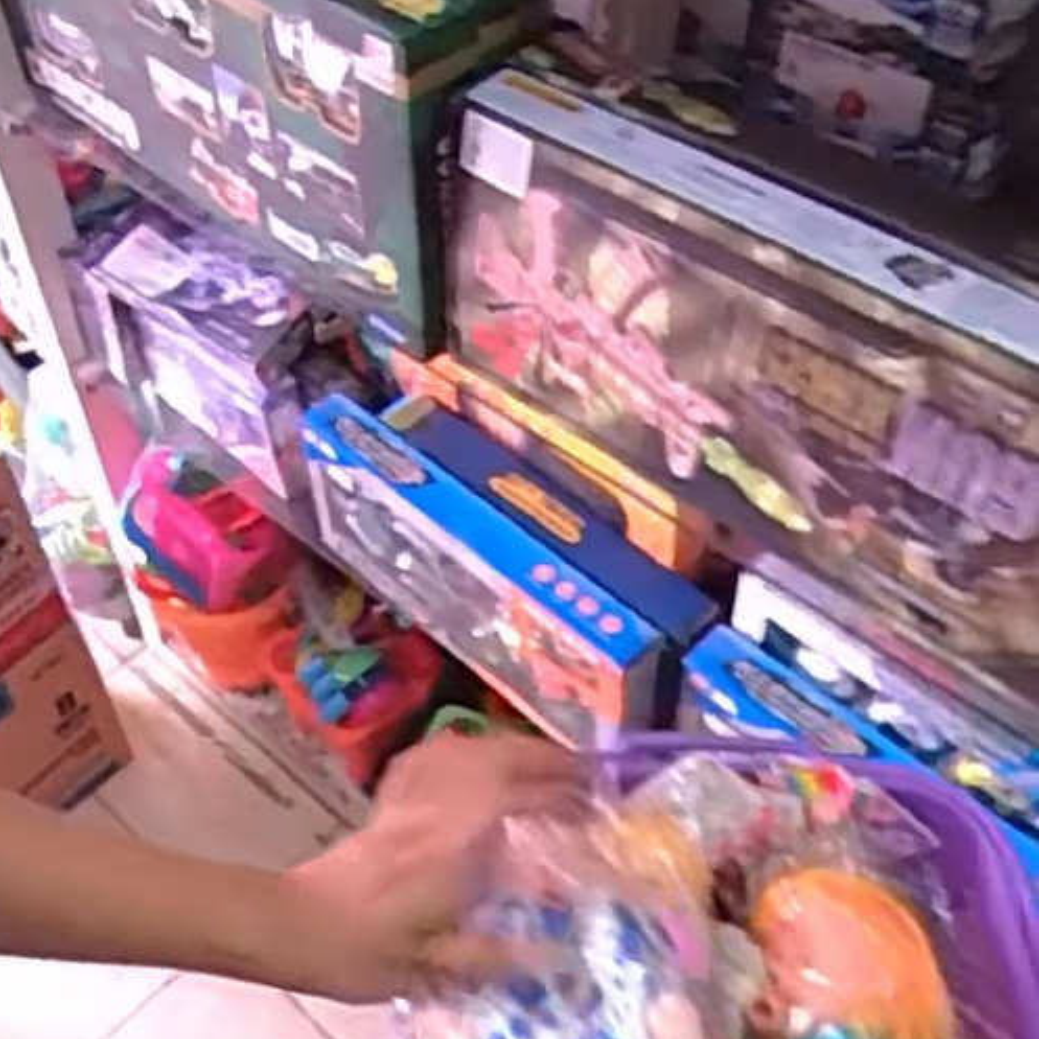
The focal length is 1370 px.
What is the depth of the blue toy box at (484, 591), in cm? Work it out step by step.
Edge pixels: (301, 427), (674, 702)
True span ≈ 37.8 cm
Span in the image = √((674 - 301)² + (702 - 427)²) = 463 px
Depth = focal length × true span / span in the image = 1370 × 37.8 / 463 = 111.8 cm
